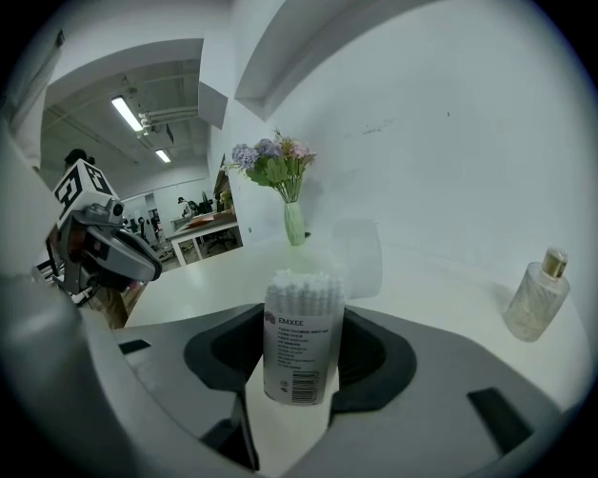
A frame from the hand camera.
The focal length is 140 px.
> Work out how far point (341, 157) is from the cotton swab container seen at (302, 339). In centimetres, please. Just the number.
43.2
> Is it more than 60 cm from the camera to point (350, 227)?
No
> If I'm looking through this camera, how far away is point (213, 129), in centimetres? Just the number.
175.4
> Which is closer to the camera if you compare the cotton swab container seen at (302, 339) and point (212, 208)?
cotton swab container seen at (302, 339)
